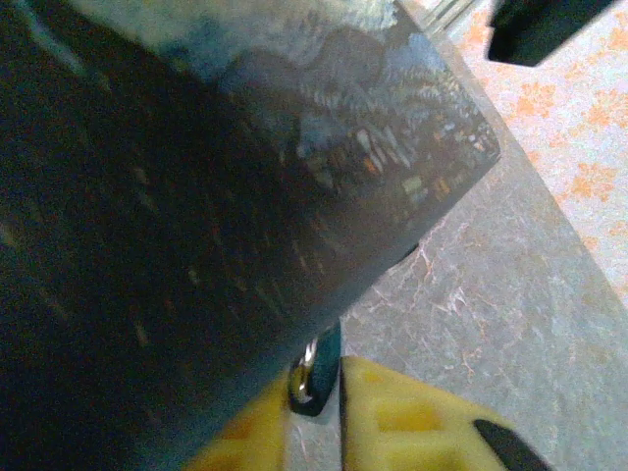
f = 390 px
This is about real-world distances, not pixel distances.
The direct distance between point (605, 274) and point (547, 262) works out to 26.7 cm.
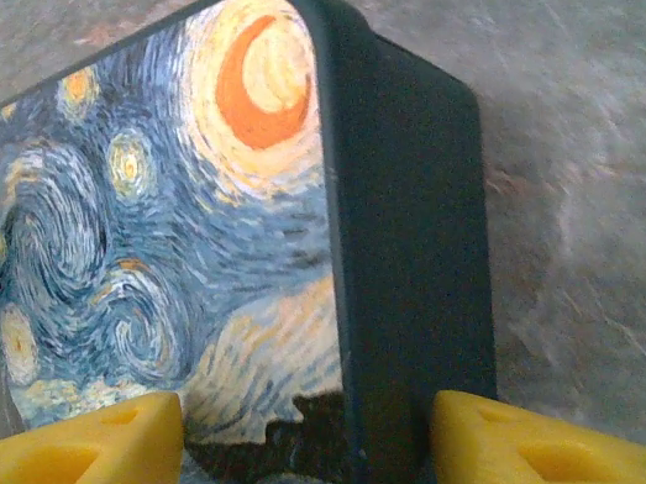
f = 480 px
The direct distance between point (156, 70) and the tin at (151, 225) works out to 3.0 cm.
